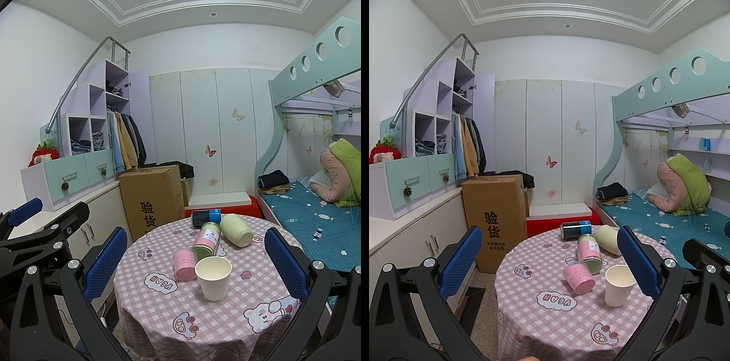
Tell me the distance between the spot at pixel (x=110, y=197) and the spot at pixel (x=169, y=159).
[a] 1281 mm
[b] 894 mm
b
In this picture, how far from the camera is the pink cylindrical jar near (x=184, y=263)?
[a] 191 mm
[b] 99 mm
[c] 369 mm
c
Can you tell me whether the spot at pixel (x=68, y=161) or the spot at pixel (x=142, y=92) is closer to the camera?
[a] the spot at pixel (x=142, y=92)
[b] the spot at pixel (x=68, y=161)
b
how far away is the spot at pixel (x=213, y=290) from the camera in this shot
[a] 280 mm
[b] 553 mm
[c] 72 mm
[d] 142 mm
a
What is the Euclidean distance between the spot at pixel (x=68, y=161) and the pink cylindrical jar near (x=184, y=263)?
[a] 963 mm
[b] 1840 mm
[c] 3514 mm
a
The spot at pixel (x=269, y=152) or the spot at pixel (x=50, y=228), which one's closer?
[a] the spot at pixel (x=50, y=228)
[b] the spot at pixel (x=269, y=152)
a
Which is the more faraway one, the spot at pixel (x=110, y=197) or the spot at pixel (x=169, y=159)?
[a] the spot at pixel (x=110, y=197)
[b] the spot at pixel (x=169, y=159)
b
